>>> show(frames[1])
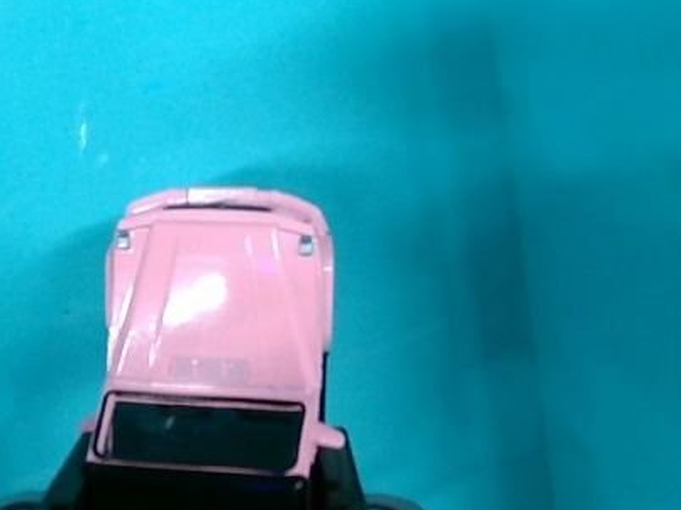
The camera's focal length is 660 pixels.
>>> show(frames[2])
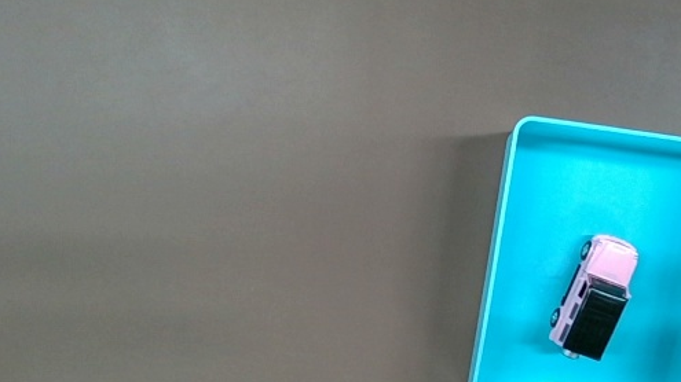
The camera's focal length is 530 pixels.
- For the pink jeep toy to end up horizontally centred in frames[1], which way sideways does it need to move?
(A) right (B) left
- (A)
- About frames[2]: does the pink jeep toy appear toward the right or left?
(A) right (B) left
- (A)
